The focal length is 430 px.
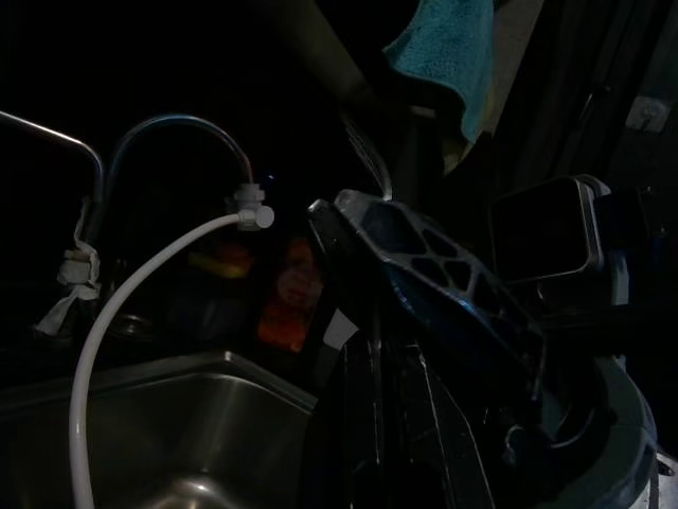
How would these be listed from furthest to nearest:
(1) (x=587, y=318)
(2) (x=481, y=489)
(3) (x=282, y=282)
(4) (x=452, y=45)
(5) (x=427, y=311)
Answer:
(3) (x=282, y=282) → (4) (x=452, y=45) → (1) (x=587, y=318) → (5) (x=427, y=311) → (2) (x=481, y=489)

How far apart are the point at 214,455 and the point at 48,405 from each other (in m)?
0.25

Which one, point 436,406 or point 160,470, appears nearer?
point 436,406

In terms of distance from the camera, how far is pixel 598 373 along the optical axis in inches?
5.22

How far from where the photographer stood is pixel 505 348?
0.358 feet

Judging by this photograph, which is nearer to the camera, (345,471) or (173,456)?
(345,471)

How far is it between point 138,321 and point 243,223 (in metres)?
0.21

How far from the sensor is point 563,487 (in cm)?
11.1

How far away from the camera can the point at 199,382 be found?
0.58 m

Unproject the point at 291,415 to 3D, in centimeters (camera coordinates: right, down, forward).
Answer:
(-6.9, 23.0, 61.4)

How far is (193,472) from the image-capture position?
0.58 meters

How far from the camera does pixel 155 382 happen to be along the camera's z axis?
517 mm

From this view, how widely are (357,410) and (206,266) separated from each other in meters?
0.60

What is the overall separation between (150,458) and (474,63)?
593mm

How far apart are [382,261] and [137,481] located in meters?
0.56

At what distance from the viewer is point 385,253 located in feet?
0.34

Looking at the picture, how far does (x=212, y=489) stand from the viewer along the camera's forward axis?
58.6 cm

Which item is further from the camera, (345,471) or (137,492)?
(137,492)

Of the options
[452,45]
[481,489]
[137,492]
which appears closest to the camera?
[481,489]

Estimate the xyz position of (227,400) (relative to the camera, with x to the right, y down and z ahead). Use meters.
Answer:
(-0.160, 0.206, 0.607)

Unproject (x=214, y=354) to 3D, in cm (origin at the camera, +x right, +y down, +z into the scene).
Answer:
(-19.1, 15.2, 65.2)

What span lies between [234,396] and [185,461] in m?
0.10

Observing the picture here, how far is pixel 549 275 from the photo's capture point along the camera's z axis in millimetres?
162
